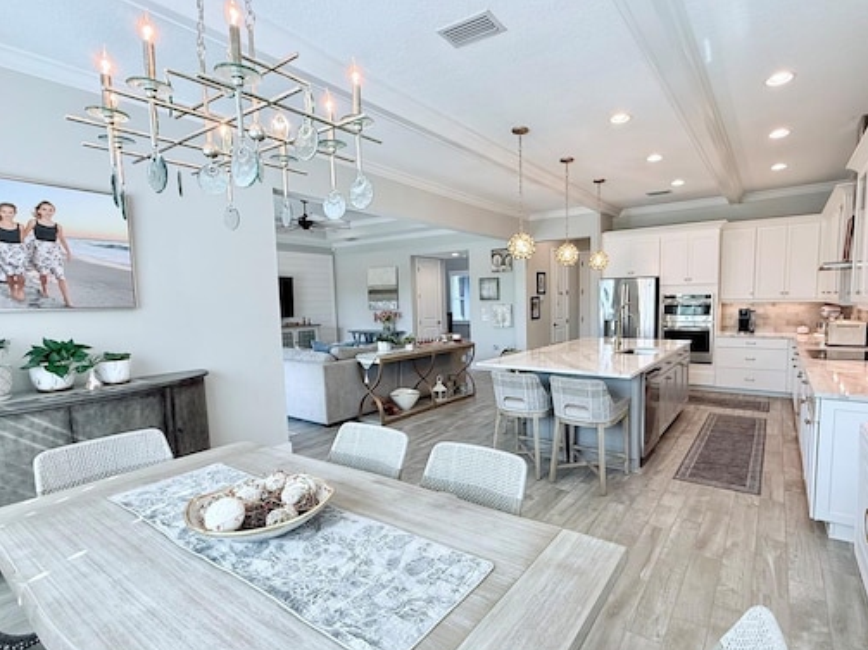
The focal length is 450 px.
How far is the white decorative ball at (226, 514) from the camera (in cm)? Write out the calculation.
Endpoints: (203, 514), (246, 514)
Physical size ≈ 12.0 cm
Apparent size = 246 - 203 = 43 px
Distance = focal length * physical size / apparent size = 450 * 12.0 / 43 = 125.6 cm
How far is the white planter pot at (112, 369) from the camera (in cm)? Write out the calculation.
Endpoints: (94, 369), (131, 369)
Physical size ≈ 23.6 cm
Apparent size = 131 - 94 = 37 px
Distance = focal length * physical size / apparent size = 450 * 23.6 / 37 = 287.0 cm
